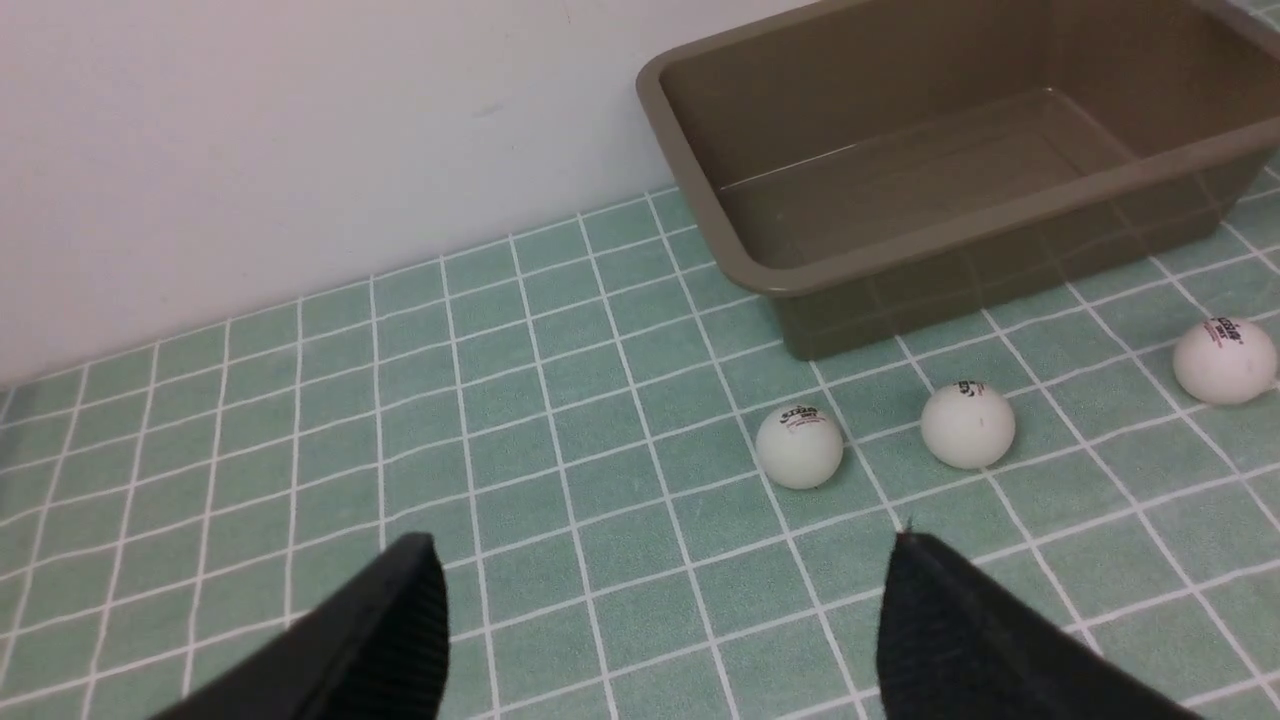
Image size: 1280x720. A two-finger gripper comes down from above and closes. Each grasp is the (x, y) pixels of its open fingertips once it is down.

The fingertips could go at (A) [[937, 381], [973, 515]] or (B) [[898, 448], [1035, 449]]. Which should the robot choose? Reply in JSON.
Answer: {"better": "B", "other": "blocked"}

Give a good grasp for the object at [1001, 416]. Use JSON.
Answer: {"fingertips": [[895, 483], [1036, 402]]}

